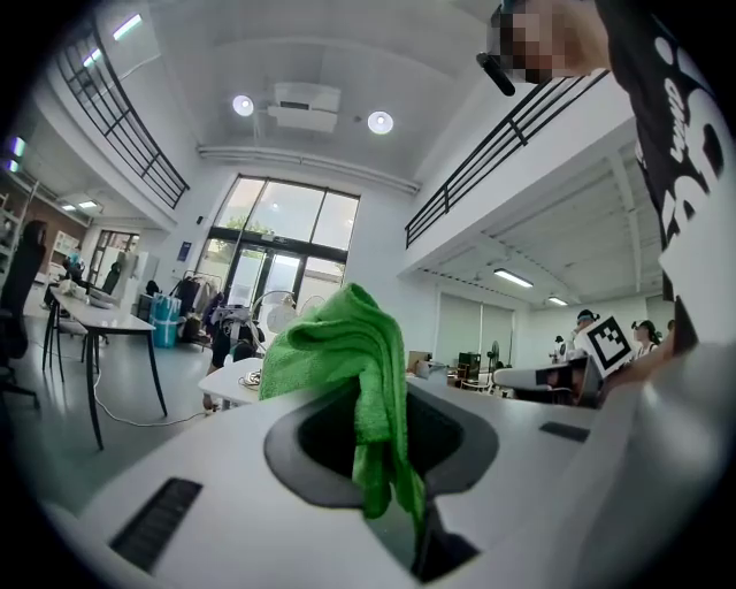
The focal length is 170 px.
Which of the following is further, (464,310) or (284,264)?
(464,310)

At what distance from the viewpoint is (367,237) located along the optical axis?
4.098m

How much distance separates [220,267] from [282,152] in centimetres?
314.3

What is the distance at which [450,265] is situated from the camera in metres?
3.636

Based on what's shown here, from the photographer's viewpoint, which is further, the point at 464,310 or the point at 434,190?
the point at 464,310

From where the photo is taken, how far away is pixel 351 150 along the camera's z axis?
3735 millimetres

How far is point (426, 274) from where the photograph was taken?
426.0 centimetres

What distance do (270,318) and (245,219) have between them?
4.457 m

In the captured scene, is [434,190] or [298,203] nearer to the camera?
[434,190]

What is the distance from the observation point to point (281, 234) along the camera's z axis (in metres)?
3.780

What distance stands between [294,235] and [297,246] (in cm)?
34.1

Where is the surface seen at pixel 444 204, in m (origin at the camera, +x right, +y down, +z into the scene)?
(1.317, -1.589, 2.750)

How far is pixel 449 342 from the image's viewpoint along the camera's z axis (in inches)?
166.55

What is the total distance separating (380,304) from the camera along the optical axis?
3.853m

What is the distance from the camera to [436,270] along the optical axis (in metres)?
4.105

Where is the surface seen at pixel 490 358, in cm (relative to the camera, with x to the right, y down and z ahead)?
(346.4, 187.1, 425.6)

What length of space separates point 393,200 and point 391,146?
1.406 meters
